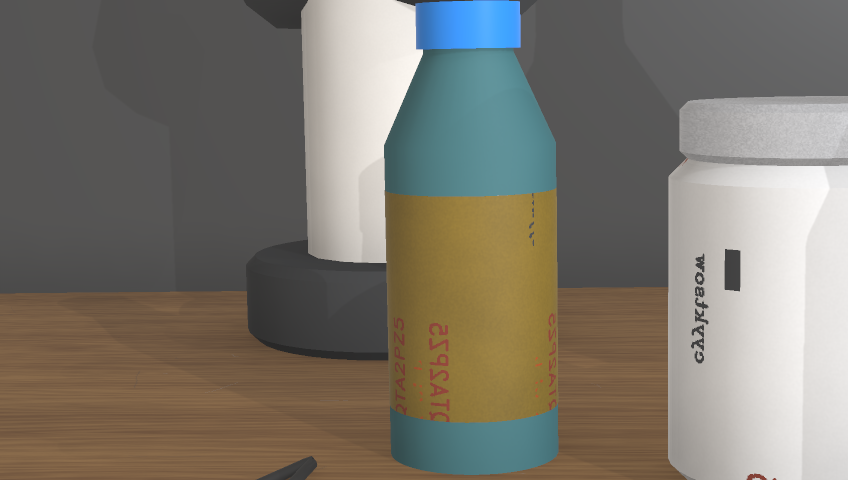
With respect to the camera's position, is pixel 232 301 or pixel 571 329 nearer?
pixel 571 329

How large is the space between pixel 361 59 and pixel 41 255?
0.832 ft

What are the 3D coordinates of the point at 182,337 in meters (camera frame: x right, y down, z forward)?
(-0.103, 0.042, 0.613)

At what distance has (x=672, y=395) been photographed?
1.265 feet

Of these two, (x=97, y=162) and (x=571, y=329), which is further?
(x=97, y=162)

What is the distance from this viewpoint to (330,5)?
0.57 m

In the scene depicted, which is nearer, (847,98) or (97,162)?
(847,98)

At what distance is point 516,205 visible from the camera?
0.40 metres

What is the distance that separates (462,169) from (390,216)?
1.15 inches

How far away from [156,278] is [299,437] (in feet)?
1.01

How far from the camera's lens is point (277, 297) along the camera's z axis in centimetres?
57.2

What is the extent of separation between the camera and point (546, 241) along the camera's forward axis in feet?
1.33

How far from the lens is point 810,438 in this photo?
354 millimetres

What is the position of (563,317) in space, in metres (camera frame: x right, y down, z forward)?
(0.062, 0.035, 0.642)

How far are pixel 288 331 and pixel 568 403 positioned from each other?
0.13 metres

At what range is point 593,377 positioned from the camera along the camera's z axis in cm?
52.2

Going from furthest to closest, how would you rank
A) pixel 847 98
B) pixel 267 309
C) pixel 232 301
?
pixel 232 301
pixel 267 309
pixel 847 98

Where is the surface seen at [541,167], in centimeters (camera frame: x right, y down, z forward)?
(3.3, -2.0, 40.2)

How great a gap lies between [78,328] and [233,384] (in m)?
0.14

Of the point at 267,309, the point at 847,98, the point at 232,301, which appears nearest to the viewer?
the point at 847,98

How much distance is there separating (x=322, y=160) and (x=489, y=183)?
20.1 centimetres

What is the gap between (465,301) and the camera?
397mm

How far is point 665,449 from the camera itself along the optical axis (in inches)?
16.76
